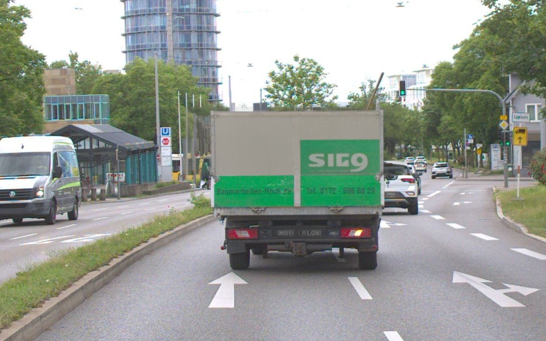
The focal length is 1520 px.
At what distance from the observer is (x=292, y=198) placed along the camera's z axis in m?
18.6

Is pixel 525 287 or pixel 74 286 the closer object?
pixel 74 286

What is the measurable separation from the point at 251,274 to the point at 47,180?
24.1 metres

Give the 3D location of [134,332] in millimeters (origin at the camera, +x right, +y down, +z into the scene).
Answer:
(-1208, 1405, 13181)

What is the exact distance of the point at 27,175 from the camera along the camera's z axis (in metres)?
43.2

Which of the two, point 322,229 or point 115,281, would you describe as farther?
point 322,229

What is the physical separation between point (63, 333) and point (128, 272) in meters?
6.39

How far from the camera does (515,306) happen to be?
15.4 m

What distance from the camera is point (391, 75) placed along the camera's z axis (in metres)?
18.1

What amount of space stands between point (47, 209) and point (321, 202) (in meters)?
25.0

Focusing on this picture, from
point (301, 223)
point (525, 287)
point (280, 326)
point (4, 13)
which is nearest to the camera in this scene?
point (280, 326)

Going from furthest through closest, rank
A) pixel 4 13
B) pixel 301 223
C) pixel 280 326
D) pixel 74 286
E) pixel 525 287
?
pixel 4 13 → pixel 301 223 → pixel 525 287 → pixel 74 286 → pixel 280 326

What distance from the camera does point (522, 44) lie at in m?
48.6

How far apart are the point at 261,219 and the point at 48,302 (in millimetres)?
5371

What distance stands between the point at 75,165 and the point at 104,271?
2575 centimetres

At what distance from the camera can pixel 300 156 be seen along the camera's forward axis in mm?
18617

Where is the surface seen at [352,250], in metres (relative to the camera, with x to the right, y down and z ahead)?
(1.04, 1.03, 19.88)

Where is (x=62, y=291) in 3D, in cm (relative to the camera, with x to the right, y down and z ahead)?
(-210, 120, 1510)

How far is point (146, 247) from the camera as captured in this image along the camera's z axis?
76.5 feet

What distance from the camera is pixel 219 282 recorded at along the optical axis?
1885 centimetres

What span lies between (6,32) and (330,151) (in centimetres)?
5872

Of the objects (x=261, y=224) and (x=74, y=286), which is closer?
(x=74, y=286)

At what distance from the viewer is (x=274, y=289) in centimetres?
1746
